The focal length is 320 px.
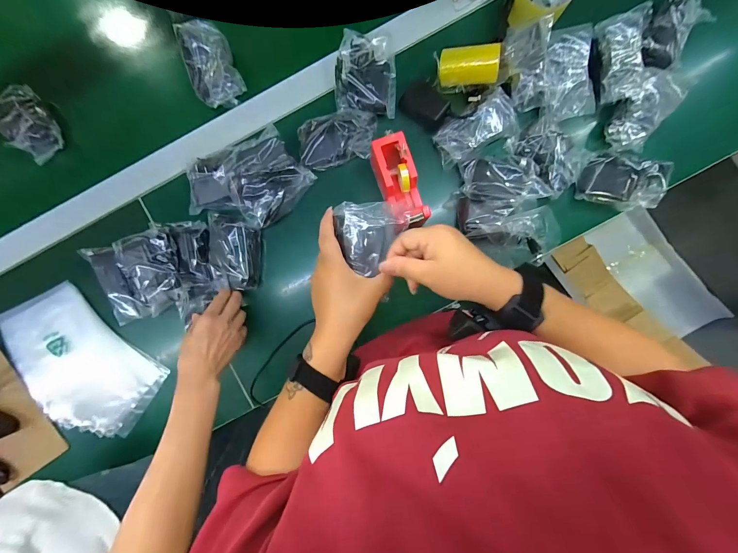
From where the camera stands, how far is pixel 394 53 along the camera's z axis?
497 mm

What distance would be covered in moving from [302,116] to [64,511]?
0.62 meters

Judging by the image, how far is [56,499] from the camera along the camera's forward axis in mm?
401

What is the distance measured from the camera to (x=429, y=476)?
0.577ft

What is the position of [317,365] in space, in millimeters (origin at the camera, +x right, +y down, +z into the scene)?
(-52, 91, 325)

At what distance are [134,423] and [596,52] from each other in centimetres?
95.3

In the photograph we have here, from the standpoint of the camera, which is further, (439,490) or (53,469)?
(53,469)

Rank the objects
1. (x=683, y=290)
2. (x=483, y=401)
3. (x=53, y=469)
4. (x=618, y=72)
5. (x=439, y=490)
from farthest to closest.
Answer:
(x=683, y=290) → (x=53, y=469) → (x=618, y=72) → (x=483, y=401) → (x=439, y=490)

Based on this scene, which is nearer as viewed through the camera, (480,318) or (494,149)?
(480,318)

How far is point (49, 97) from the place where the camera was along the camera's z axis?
2.311 ft

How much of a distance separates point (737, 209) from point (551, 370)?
35.52 inches

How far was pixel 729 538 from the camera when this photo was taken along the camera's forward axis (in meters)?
0.13

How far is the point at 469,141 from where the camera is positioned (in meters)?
0.49

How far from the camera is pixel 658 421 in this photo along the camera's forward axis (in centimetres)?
17.4

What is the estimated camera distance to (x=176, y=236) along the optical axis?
493 mm

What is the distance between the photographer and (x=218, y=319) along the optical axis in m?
0.45

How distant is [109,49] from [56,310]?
2.262ft

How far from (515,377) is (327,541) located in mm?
144

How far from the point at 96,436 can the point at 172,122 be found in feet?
2.77

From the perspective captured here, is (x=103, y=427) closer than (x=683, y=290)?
Yes

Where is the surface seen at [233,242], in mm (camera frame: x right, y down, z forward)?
(-210, -53, 496)

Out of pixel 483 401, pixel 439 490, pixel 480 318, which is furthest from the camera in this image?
pixel 480 318

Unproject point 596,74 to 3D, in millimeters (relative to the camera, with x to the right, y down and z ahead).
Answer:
(352, -311, 496)
